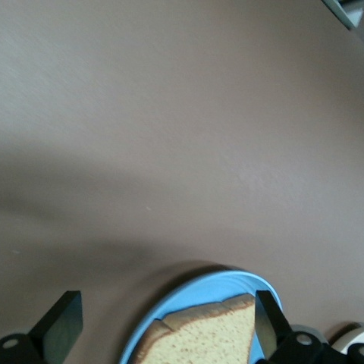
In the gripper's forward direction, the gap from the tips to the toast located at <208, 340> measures 0.119 m.
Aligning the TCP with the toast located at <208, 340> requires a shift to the right.
